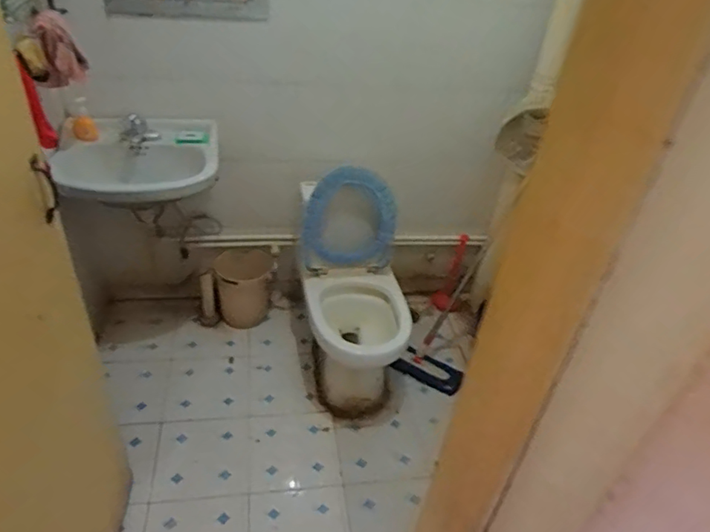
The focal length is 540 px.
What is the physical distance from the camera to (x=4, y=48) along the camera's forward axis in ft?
3.28

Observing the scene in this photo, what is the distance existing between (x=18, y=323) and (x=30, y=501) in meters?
0.44

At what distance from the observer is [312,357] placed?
7.089 ft

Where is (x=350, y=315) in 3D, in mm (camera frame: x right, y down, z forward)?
(-17, 184, 2007)

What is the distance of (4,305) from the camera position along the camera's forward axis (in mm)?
1036

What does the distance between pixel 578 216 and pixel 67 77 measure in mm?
1642

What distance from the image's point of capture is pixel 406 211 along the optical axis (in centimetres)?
226.8

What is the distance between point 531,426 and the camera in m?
0.51

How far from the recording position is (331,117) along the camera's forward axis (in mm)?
2060

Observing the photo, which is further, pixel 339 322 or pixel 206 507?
pixel 339 322

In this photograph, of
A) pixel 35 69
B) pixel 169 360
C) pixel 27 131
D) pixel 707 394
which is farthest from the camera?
pixel 169 360

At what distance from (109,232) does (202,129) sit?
570mm

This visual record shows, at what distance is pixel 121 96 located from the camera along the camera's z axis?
1.87 meters

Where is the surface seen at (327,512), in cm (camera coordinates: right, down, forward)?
(-8.5, 75.8, 166.1)

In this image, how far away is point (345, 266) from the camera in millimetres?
2008

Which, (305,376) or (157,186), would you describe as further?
(305,376)

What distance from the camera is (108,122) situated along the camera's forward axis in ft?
5.97

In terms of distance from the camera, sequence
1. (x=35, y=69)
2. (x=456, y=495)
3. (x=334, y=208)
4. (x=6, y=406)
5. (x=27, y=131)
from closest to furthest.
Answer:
(x=456, y=495) < (x=27, y=131) < (x=6, y=406) < (x=35, y=69) < (x=334, y=208)

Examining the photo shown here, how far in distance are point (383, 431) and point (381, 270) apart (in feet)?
1.91

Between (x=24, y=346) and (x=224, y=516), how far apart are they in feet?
2.69

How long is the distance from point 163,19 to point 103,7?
0.594 feet

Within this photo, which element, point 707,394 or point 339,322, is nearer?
point 707,394

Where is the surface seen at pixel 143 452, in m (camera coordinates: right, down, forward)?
(-0.684, 0.605, 1.748)
